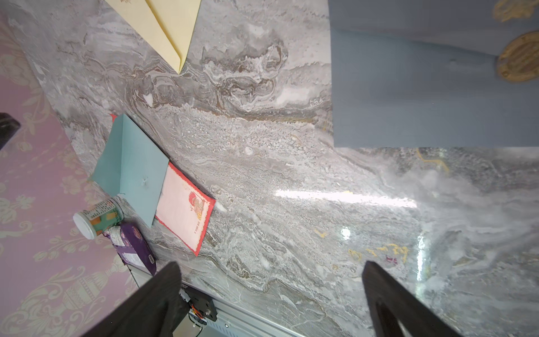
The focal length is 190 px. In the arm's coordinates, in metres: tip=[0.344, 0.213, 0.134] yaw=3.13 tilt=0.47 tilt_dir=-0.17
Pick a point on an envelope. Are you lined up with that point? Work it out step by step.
Envelope: at (163, 20)
Where the gripper would land: (324, 174)
Offset right in the picture ≈ -0.198 m
Offset up in the picture ≈ 0.144 m
Picture right, in the arm's axes = (cos(yaw), sin(yaw)) = (cos(3.13), sin(3.13)) = (-1.000, 0.012)
Picture up, in the arm's axes = (-sin(yaw), cos(yaw)) = (-0.012, -1.000)
Move = offset right * picture right + offset up * picture up = -0.198 * (-1.000, 0.012) + 0.144 * (-0.012, -1.000) = (0.196, -0.146) m
Target = tip + move = (0.344, 0.213) + (0.196, -0.146) = (0.540, 0.067) m
Length of the move = sqrt(0.196^2 + (-0.146)^2) = 0.244 m
Lined up (within 0.02 m)? 0.244 >= 0.02, so no
